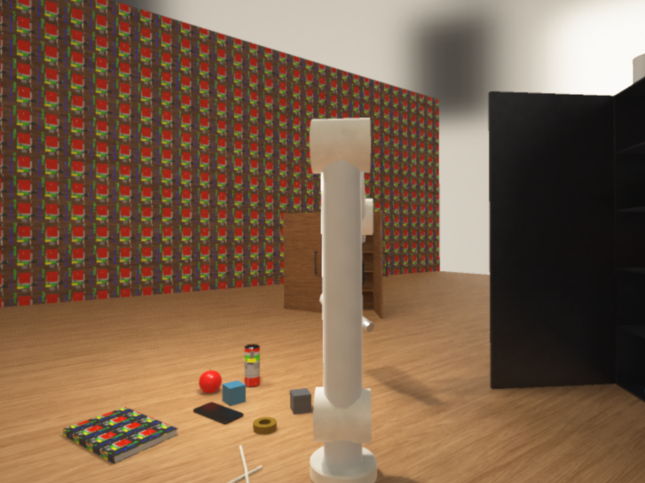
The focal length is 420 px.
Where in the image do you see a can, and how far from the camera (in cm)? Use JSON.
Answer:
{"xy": [252, 365], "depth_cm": 140.4}

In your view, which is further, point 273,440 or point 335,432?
point 273,440

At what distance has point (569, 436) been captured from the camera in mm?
1057

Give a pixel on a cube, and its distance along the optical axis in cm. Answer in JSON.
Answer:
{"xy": [300, 401], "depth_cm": 119.7}

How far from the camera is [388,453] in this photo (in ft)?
3.212

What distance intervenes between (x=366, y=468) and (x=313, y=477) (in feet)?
0.360

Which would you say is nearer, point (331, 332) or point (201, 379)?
point (331, 332)

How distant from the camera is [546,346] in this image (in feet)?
4.570

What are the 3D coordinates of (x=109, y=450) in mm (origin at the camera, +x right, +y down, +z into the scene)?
(-487, 479, 965)

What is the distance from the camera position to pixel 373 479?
33.64 inches

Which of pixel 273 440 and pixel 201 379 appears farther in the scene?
pixel 201 379

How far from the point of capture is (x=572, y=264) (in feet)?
4.594

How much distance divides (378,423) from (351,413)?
13.52 inches

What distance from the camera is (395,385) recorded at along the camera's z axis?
4.678 ft

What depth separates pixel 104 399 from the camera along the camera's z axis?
1.313 meters

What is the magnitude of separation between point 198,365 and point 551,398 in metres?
1.245

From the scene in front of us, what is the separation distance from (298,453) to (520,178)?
3.516 feet

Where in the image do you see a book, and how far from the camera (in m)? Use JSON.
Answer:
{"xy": [120, 433], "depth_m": 1.047}

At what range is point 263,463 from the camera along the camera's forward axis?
93.6 cm

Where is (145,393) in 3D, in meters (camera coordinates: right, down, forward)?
(-0.568, 0.491, 1.356)
